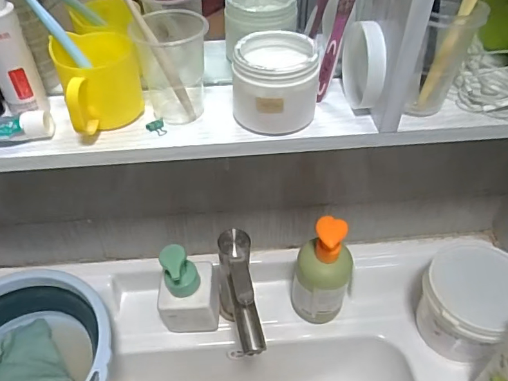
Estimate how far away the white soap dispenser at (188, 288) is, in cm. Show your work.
Edges: (179, 244), (179, 332)
Physical span ≈ 12.2 cm
Span in the image = 332 − 244 = 88 px
Focal length ≈ 450 px
Depth = focal length × physical span / span in the image = 450 × 12.2 / 88 = 62.4 cm
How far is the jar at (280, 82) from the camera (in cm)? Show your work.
Edges: (274, 30), (274, 135)
Physical span ≈ 9.7 cm
Span in the image = 135 − 30 = 105 px
Depth = focal length × physical span / span in the image = 450 × 9.7 / 105 = 41.6 cm
